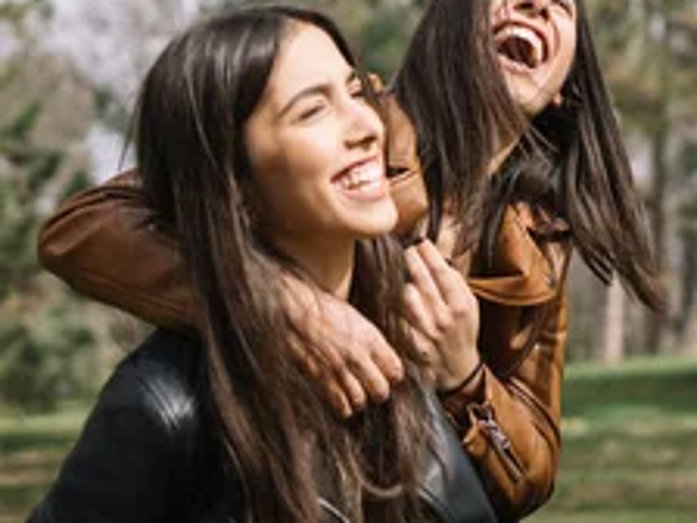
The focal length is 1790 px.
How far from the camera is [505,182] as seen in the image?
10.2 ft

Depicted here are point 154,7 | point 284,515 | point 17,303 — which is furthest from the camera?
point 154,7

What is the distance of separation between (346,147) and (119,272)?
373 millimetres

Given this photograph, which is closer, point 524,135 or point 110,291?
point 110,291

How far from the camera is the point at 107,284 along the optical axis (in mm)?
2607

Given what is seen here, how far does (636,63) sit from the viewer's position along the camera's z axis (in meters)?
31.0

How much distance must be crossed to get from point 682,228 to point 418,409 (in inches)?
701

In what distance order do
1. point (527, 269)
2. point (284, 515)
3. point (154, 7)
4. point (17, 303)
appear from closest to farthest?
point (284, 515) < point (527, 269) < point (17, 303) < point (154, 7)

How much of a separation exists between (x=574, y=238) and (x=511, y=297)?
1.15ft

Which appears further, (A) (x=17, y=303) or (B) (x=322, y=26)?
(A) (x=17, y=303)

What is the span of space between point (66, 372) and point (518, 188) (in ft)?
62.2

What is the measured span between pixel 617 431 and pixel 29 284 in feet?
26.8

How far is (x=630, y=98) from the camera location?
31583 mm

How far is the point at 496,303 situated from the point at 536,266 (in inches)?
4.5

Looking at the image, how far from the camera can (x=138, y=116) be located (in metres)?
2.65

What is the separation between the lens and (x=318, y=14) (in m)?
2.65

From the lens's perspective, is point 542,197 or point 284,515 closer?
point 284,515

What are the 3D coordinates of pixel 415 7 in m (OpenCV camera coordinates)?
(0.90, -3.43, 24.13)

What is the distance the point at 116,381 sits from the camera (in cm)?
244

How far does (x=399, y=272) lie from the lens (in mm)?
2639

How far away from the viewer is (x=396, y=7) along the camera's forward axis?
23.5m

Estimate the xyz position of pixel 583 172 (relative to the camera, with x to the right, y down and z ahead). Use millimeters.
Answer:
(423, -159, 3210)

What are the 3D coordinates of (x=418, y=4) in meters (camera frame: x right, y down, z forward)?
(0.98, -3.63, 25.18)
